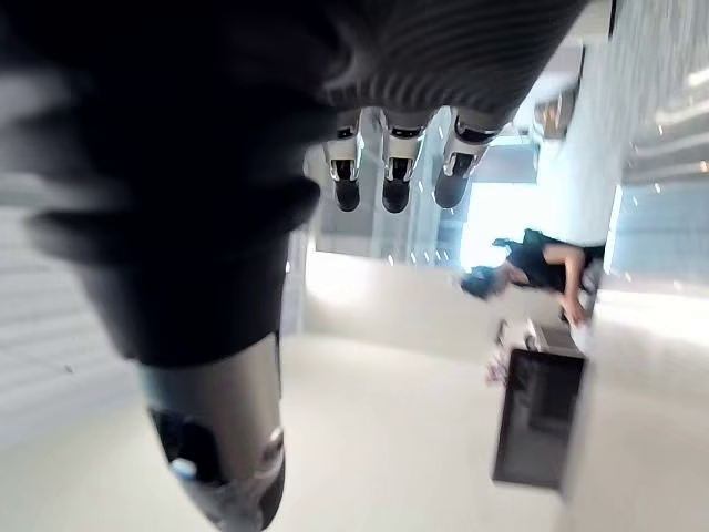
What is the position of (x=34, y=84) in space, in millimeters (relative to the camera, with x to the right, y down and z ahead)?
(-38, -24, 40)

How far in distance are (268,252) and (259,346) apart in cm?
2.0

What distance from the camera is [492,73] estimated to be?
0.221ft

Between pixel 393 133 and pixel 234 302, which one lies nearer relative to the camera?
pixel 234 302

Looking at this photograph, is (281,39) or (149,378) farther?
(149,378)

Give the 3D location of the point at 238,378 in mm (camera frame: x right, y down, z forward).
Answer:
(-21, 20, 67)

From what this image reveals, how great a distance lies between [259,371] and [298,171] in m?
0.041

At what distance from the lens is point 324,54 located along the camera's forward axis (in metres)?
0.051

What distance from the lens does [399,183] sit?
0.194 m

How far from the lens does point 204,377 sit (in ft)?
0.212

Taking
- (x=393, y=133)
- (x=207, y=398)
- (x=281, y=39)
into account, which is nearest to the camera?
(x=281, y=39)

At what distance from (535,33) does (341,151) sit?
10.0cm

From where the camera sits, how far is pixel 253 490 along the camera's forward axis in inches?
3.05

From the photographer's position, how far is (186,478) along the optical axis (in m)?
0.074

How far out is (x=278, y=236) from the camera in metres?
0.060

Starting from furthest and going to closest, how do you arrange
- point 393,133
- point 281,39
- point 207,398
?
point 393,133
point 207,398
point 281,39

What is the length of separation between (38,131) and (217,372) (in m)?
0.046

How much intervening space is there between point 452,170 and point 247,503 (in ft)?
0.498

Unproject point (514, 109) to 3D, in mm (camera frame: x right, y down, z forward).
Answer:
(43, -43, 85)

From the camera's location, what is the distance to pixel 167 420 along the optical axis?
6.9cm

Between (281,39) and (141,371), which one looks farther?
(141,371)

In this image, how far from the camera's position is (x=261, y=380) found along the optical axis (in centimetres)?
7.2

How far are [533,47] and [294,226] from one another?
0.056 meters
